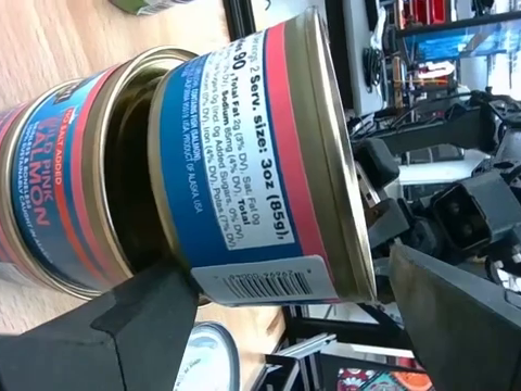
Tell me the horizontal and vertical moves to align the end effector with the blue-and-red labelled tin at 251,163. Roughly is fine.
Correction is 0.01 meters to the left and 0.04 meters up.
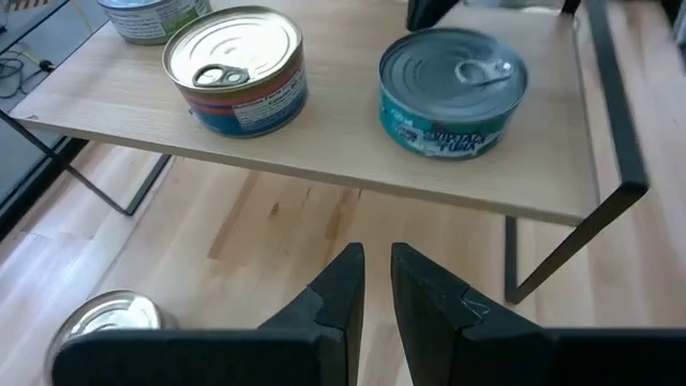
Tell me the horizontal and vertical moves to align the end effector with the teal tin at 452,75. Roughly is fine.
Correction is 0.05 meters to the right and 0.05 meters up.
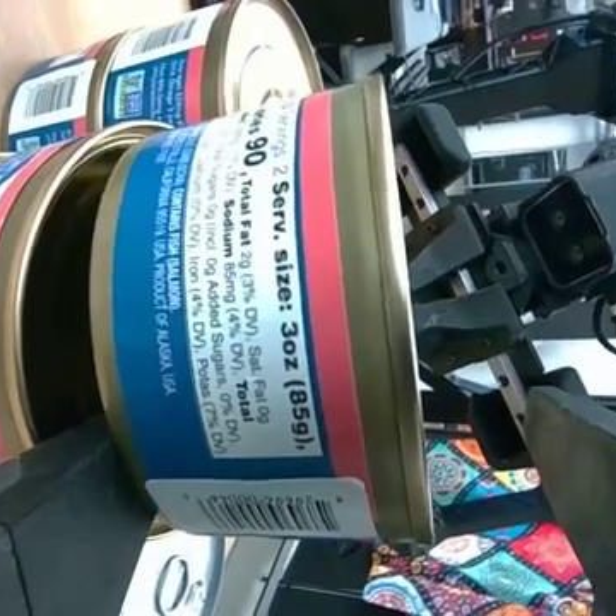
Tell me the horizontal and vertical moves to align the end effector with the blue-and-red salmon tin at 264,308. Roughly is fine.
Correction is 0.01 meters to the left and 0.03 meters up.
